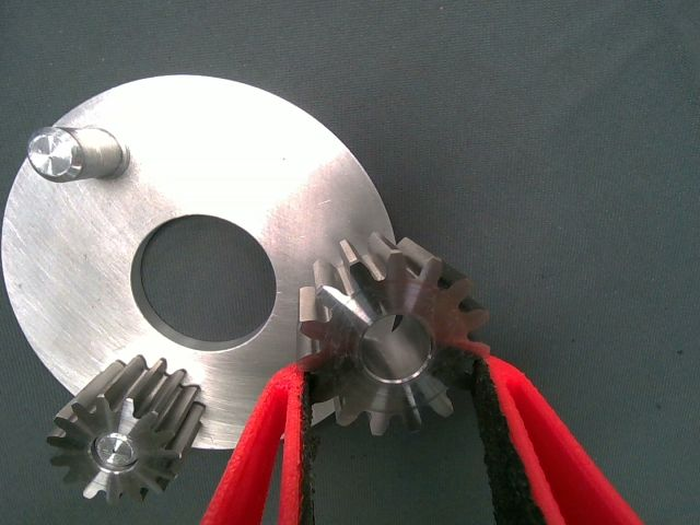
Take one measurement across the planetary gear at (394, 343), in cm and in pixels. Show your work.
Real span ≈ 3.9 cm
Opposite edges: (303, 287), (456, 381)
Span in the image = sqrt((456 - 303)^2 + (381 - 287)^2) = 180 px
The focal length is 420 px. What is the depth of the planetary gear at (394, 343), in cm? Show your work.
Distance from the camera = focal length * real span / span in the image = 420 * 3.9 / 180 = 9.1 cm
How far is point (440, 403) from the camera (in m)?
0.09
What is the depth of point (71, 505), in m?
0.18
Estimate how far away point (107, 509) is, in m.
0.18
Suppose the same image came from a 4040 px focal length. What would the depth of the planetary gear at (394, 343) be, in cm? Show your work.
Distance from the camera = focal length * real span / span in the image = 4040 * 3.9 / 180 = 87.5 cm
